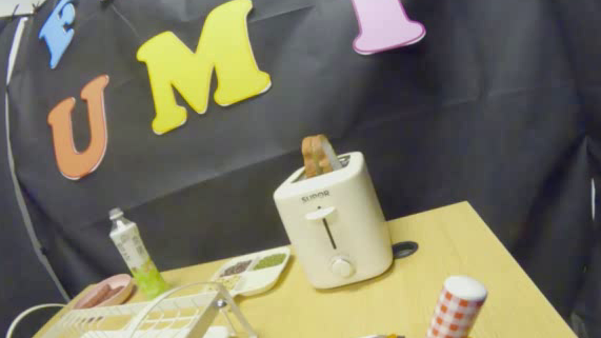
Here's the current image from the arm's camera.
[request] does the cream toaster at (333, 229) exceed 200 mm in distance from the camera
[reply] yes
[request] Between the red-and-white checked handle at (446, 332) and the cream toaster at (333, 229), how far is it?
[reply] approx. 337 mm
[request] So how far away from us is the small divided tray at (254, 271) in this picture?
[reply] approx. 600 mm
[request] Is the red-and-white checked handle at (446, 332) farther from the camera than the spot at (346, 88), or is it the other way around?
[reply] the spot at (346, 88)
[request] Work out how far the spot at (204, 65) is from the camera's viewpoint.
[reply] approx. 787 mm
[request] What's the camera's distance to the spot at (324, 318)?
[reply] approx. 371 mm
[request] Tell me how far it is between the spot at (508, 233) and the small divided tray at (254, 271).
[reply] approx. 582 mm
